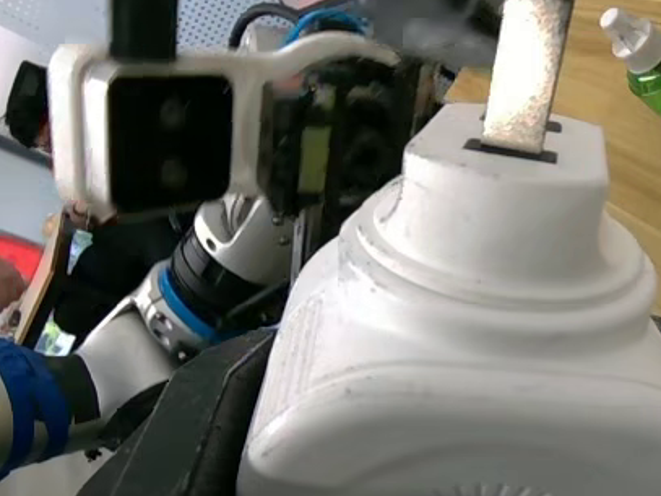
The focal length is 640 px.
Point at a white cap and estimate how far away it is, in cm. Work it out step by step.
Pixel: (639, 43)
Endpoints: (606, 10), (658, 62)
Size in the image = √((658 - 606)² + (62 - 10)²) = 74 px
True size ≈ 4.4 cm
Depth = focal length · true size / size in the image = 640 · 4.4 / 74 = 38.1 cm
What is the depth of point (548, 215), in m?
0.063
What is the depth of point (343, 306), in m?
0.072
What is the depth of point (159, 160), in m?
0.178
